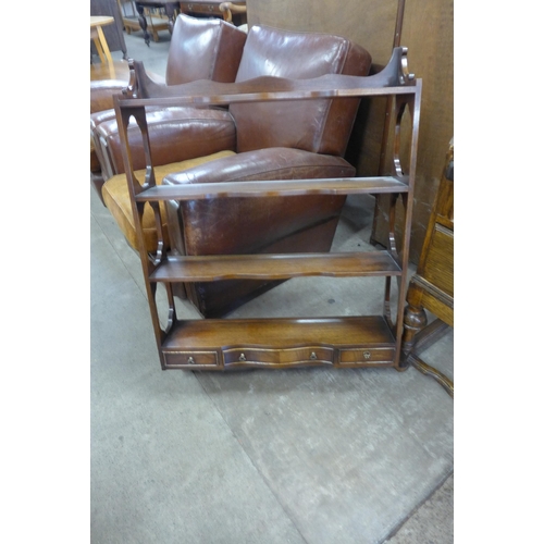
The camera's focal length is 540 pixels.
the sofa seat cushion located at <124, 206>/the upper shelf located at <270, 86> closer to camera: upper shelf
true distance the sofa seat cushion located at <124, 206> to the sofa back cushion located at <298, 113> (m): 0.68
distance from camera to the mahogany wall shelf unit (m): 1.64
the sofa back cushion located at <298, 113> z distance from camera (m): 1.87
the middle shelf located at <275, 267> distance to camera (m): 1.64
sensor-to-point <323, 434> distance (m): 1.60
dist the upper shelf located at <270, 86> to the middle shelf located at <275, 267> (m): 0.52
